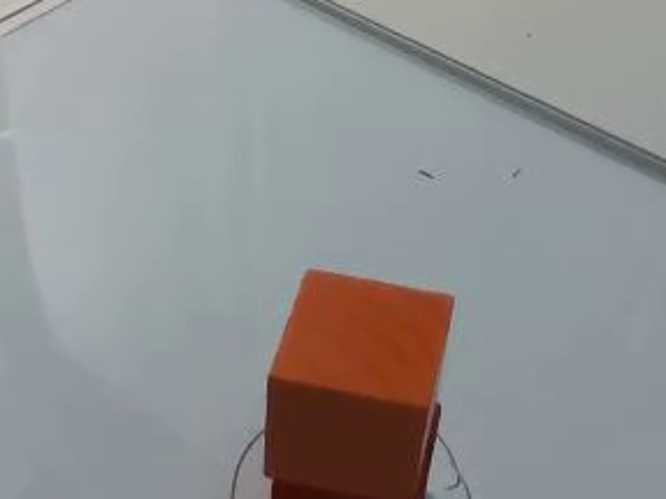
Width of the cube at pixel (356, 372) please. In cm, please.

4.8 cm

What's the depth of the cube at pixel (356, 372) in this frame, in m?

0.419 m

